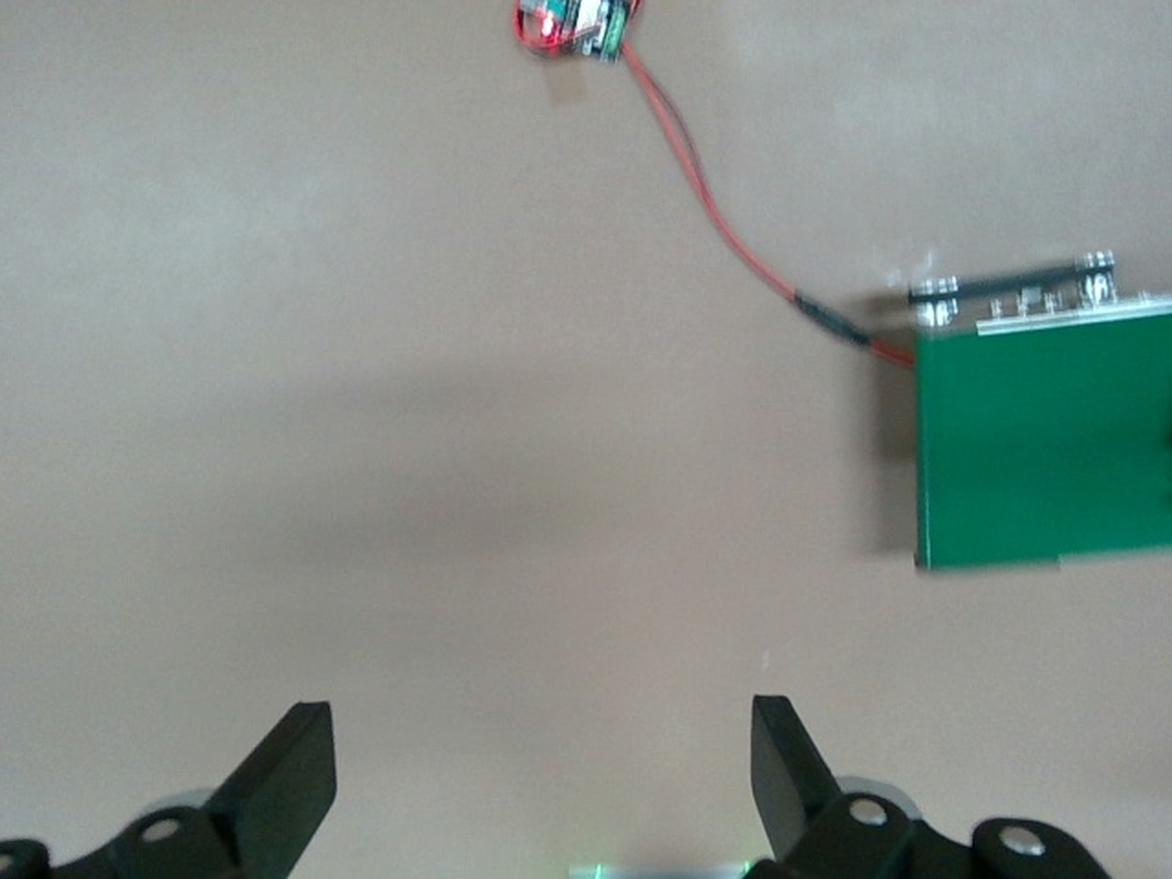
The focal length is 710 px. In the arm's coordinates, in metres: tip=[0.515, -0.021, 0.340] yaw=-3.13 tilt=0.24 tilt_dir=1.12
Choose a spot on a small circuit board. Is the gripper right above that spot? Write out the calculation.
Small circuit board: pixel (596, 28)
Where the gripper would land: (630, 386)
Error right in the image ≈ -0.018 m
Error up in the image ≈ 0.222 m
Image right, in the arm's axes = (cos(yaw), sin(yaw)) = (cos(-3.13), sin(-3.13)) = (-1.000, -0.012)
Image up, in the arm's axes = (-sin(yaw), cos(yaw)) = (0.012, -1.000)
Move = error right × image right + error up × image up = -0.018 × (-1.000, -0.012) + 0.222 × (0.012, -1.000) = (0.021, -0.222) m
New position = tip + move = (0.515, -0.021) + (0.021, -0.222) = (0.536, -0.243) m
Distance to move = √(0.021² + (-0.222)²) = 0.223 m
Lined up (within 0.02 m)? 0.223 ≥ 0.02, so no
